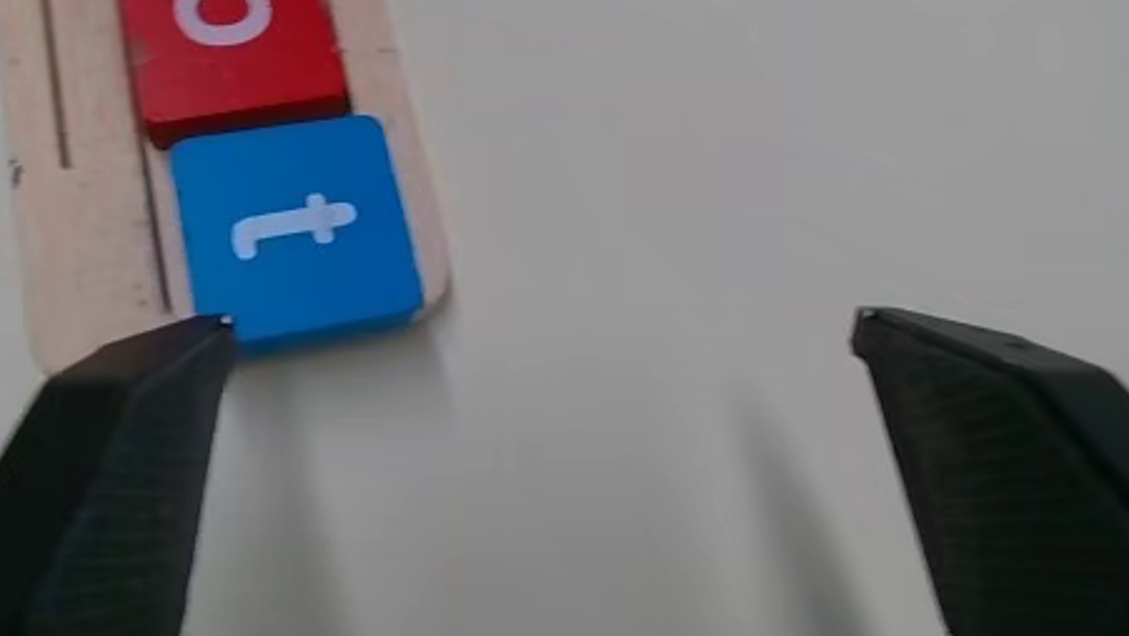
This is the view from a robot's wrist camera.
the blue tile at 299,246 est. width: 3.2 cm
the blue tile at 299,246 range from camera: 14.6 cm
